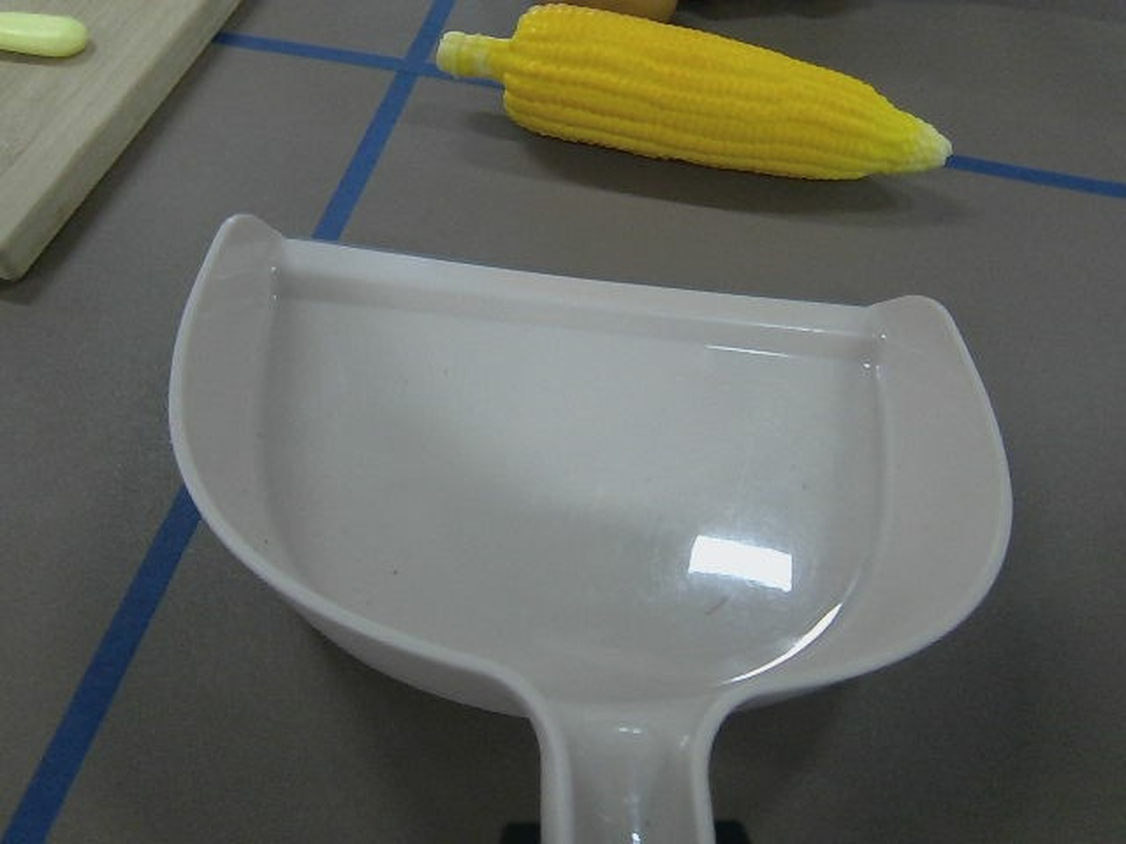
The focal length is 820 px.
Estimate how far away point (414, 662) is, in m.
0.149
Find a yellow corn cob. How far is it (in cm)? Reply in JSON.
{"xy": [627, 83], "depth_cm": 31.7}
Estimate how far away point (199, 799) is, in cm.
20.3
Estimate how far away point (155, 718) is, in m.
0.213
